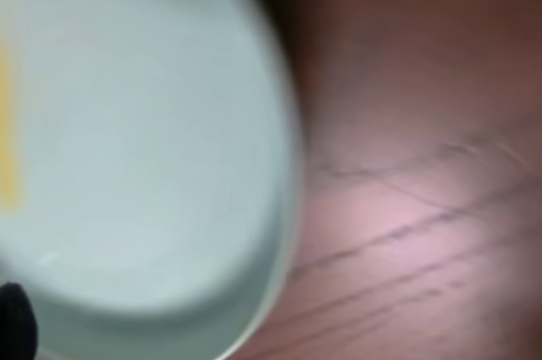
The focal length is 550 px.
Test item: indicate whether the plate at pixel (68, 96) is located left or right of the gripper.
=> left
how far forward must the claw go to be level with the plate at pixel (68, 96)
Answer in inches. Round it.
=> 5 inches
